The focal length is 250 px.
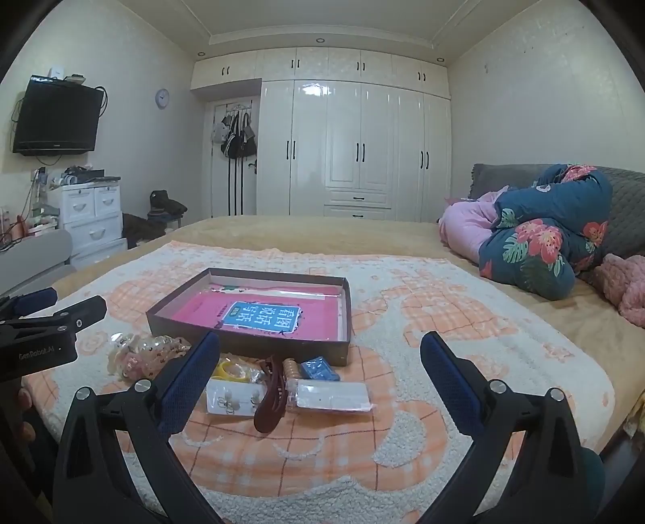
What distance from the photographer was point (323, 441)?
0.582 feet

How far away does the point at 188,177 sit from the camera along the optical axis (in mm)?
2801

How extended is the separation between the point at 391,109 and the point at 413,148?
0.550 m

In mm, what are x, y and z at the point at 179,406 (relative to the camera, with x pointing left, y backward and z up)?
(48, -64, -48)

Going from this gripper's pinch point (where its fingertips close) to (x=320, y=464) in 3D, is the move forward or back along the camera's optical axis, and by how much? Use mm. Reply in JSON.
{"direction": "forward", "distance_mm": 25}

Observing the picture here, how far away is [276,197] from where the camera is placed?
2.789 m

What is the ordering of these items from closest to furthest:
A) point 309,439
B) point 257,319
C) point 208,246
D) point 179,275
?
point 309,439, point 257,319, point 179,275, point 208,246

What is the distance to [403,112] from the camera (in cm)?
244.5

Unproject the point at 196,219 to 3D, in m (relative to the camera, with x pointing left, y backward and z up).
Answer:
(1.757, -3.162, 0.649)

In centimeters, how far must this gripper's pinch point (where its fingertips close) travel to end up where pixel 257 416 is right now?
12.3

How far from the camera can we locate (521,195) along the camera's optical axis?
604mm

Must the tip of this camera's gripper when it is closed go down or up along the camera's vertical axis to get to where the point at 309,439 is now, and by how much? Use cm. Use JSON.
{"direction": "down", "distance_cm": 11.8}

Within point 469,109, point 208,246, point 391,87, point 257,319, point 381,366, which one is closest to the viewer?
point 381,366

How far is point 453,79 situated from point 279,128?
233.3cm

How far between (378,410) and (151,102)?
2.935 m

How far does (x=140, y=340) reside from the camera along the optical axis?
0.851 ft

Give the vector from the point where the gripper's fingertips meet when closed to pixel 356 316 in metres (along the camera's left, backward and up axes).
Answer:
(-0.061, -0.289, -0.052)

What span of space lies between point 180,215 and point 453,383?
2709mm

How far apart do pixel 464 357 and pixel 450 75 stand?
3.542m

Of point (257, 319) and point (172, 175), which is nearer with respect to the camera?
point (257, 319)

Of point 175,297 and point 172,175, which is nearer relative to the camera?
point 175,297

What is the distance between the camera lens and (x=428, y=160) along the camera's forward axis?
8.557 feet

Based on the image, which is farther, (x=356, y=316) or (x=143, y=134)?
(x=143, y=134)

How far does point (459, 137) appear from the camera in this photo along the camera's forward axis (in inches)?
91.68

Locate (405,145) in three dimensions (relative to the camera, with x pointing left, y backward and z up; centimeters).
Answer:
(-101.4, -257.0, 142.2)

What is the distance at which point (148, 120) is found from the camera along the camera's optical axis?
68.39 inches

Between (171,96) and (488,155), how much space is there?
3.482m
